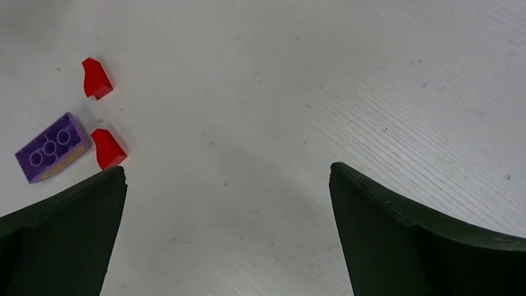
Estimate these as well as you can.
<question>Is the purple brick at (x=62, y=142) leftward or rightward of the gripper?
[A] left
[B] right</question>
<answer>A</answer>
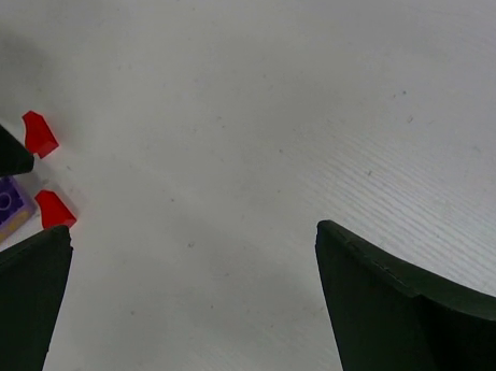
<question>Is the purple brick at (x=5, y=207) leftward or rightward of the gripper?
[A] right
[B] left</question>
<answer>B</answer>
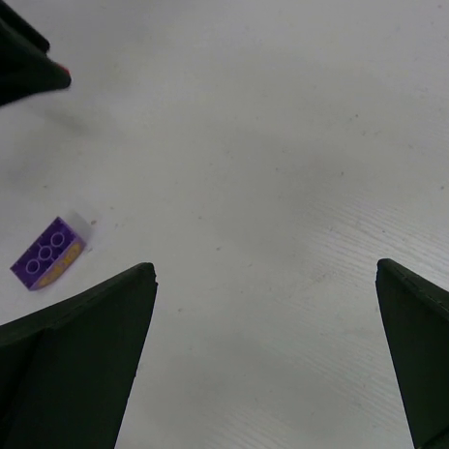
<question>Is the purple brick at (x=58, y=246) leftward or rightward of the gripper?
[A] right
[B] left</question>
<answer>B</answer>
